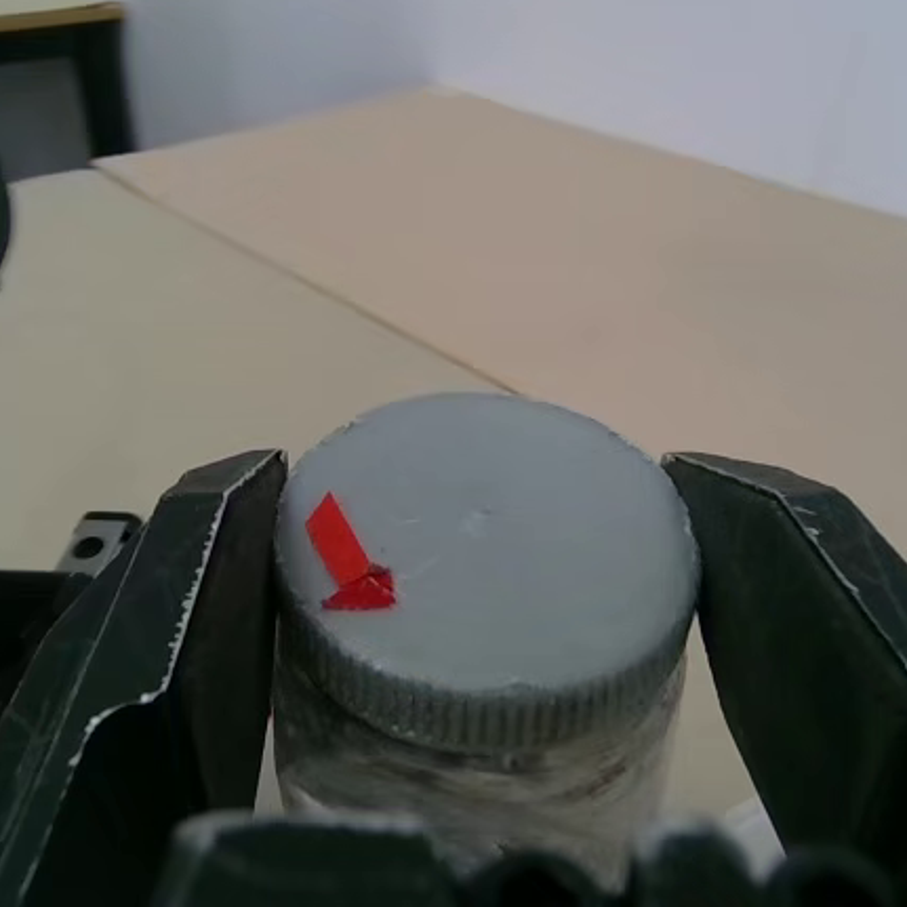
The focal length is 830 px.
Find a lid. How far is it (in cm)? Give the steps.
Location: (487, 560)
Edges: (280, 582), (696, 559)
Size in pixels = sqrt((696 - 280)^2 + (582 - 559)^2) = 417 px
Actual size: about 4.3 cm
Depth = focal length * actual size / size in pixels = 830 * 4.3 / 417 = 8.6 cm
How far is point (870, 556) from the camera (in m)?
0.067
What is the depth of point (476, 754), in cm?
7.6
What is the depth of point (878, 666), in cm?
6.0
